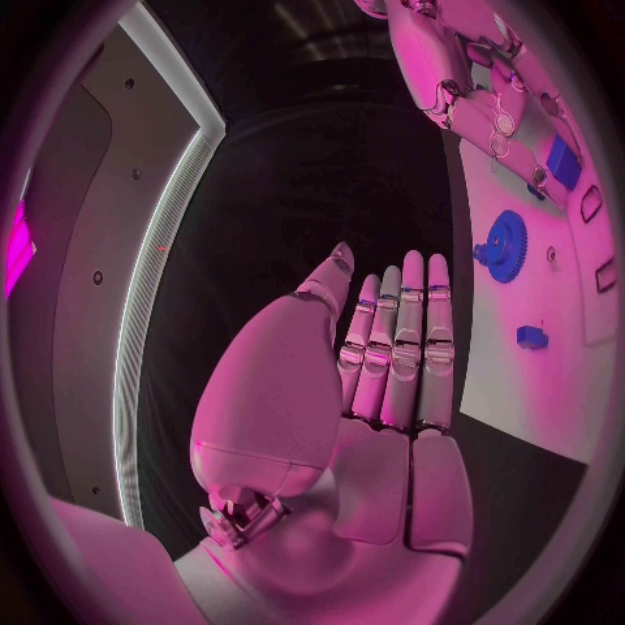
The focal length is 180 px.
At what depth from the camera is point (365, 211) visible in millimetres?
577

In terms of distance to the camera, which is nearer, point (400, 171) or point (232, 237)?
point (400, 171)

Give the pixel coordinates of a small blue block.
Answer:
(531, 336)

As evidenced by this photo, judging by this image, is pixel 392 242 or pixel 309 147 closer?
pixel 392 242

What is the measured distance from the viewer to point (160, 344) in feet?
2.65

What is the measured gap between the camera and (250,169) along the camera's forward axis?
79.7 cm

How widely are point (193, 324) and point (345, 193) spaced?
82.5cm

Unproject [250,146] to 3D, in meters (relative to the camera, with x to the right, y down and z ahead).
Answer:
(-0.397, -0.816, 0.845)

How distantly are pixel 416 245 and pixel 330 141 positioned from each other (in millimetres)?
552

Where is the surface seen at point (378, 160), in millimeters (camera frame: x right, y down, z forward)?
(248, -495, 585)

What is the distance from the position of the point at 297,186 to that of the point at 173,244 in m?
0.92

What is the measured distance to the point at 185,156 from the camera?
833 millimetres

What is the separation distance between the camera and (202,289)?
0.75 m

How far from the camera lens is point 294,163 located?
0.71 metres

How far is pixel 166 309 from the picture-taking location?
837 millimetres

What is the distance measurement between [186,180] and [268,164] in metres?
0.69

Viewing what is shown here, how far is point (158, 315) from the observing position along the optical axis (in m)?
0.86

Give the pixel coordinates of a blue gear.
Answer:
(500, 242)
